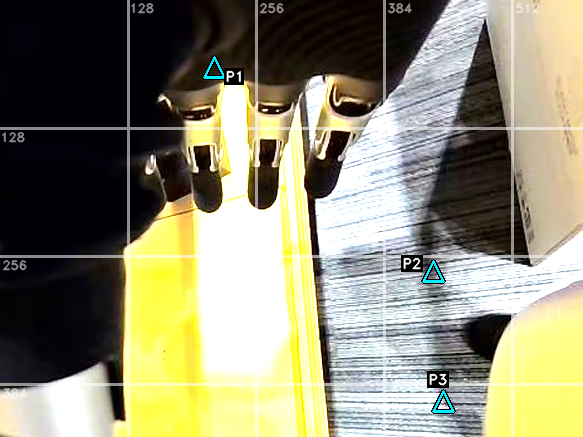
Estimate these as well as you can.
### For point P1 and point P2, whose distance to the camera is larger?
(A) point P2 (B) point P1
A

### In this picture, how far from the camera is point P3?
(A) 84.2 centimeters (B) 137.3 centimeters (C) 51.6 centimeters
C

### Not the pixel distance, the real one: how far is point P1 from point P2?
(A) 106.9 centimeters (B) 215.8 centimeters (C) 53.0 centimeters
C

